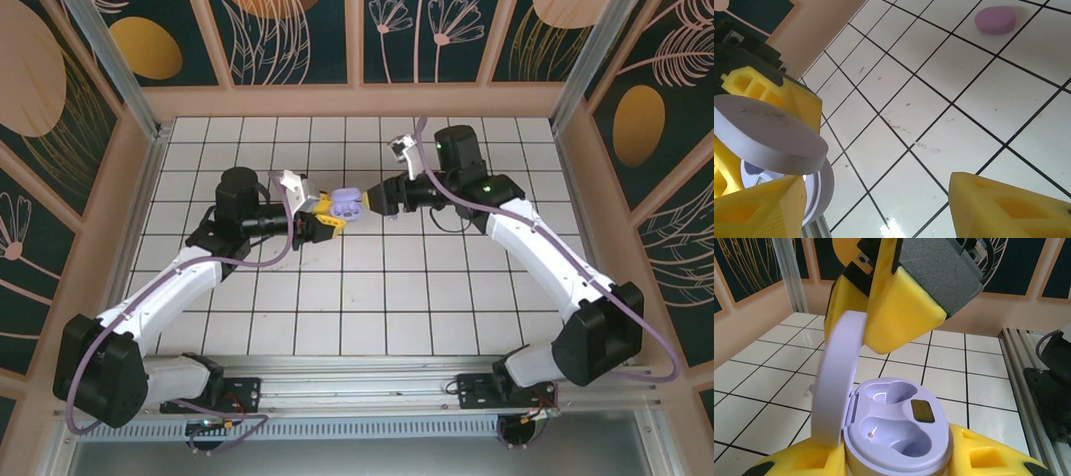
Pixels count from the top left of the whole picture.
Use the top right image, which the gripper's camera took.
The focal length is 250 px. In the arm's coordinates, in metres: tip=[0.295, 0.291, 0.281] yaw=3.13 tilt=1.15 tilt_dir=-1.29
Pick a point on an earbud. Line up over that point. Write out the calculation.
Earbud: pixel (995, 20)
Spot straight below the gripper: (1007, 236)
Error right in the picture ≈ 0.074 m, after correcting for the viewing angle (in raw pixels, the point is left of the landing spot)
Error up in the picture ≈ 0.287 m
Picture right, in the arm's axes = (cos(yaw), sin(yaw)) = (cos(3.13), sin(3.13)) = (-1.000, 0.012)
Picture up, in the arm's axes = (-sin(yaw), cos(yaw)) = (-0.012, -1.000)
Move = error right · picture right + error up · picture up = 0.074 · (-1.000, 0.012) + 0.287 · (-0.012, -1.000) = (-0.077, -0.286) m
Goal = tip + move = (0.295, 0.291) + (-0.077, -0.286) = (0.218, 0.005) m
Distance to move = √((-0.077)² + (-0.286)²) = 0.296 m
Lined up to begin with (within 0.02 m)? 0.296 ≥ 0.02, so no
